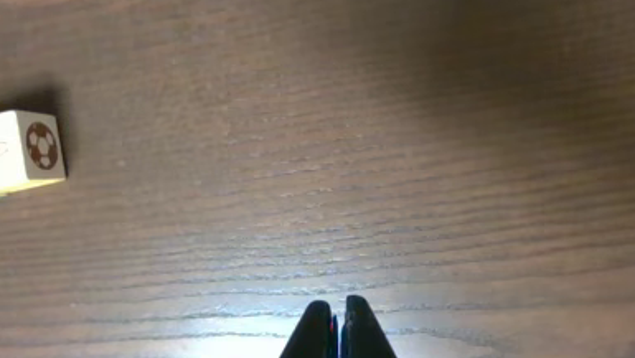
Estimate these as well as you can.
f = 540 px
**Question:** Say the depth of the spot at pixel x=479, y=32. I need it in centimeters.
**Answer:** 22.5

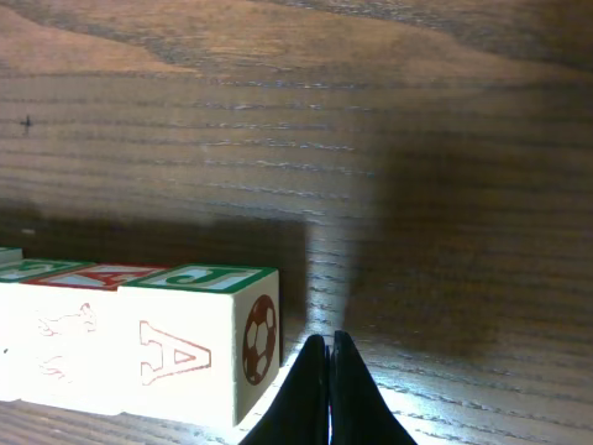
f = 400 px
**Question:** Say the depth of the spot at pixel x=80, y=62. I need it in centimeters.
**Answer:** 12.7

